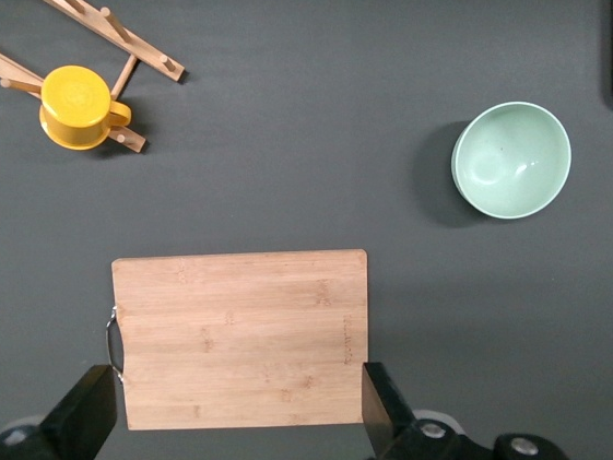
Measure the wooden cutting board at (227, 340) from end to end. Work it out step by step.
Actual span ≈ 32.5 cm
Edges: (123, 344), (366, 336)
Span in pixels = √((366 − 123)² + (344 − 336)²) = 243 px
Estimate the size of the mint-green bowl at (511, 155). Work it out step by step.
Actual span ≈ 13.4 cm
Edges: (470, 202), (555, 117)
Span in pixels = √((555 − 470)² + (202 − 117)²) = 120 px
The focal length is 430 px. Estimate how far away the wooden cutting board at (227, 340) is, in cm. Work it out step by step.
Depth = focal length × actual span / span in pixels = 430 × 32.5 / 243 = 57.5 cm
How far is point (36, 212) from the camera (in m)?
0.555
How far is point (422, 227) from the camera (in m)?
0.555
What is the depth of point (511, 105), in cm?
48.9
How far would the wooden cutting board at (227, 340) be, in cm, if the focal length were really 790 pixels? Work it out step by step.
Depth = focal length × actual span / span in pixels = 790 × 32.5 / 243 = 105.7 cm
